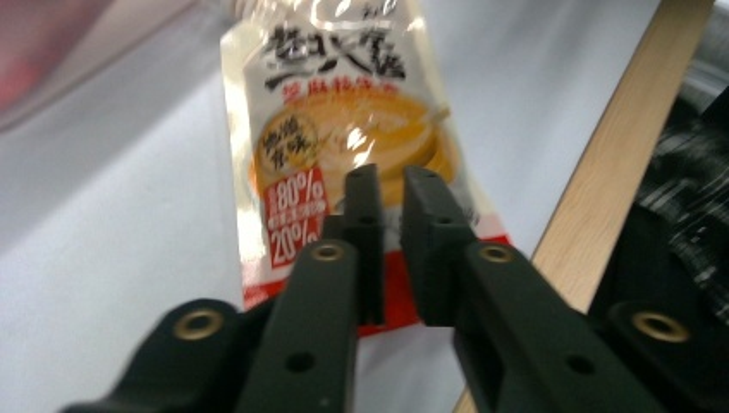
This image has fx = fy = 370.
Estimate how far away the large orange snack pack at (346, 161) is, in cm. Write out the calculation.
True span ≈ 8.7 cm
Edge pixels: (234, 172), (460, 151)
Apparent span = sqrt((460 - 234)^2 + (172 - 151)^2) = 227 px
Depth = focal length * true span / apparent span = 370 * 8.7 / 227 = 14.2 cm
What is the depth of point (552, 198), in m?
0.150
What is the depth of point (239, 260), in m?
0.131
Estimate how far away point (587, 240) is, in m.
0.144
